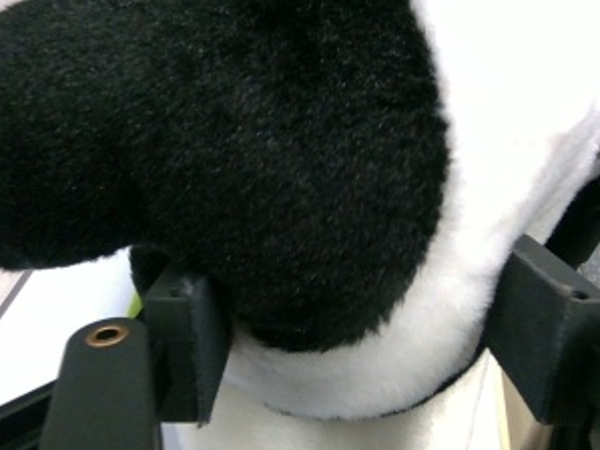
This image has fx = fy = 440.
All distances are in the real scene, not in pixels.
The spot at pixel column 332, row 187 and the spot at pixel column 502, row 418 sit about 228 millimeters from each other.
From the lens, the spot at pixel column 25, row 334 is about 247 millimeters away.
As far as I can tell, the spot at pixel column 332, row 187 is 68 millimeters from the camera.
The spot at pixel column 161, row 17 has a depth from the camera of 62 millimeters.
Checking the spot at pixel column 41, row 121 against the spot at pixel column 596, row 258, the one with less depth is the spot at pixel column 41, row 121.
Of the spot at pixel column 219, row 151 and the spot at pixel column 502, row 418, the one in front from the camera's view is the spot at pixel column 219, row 151.
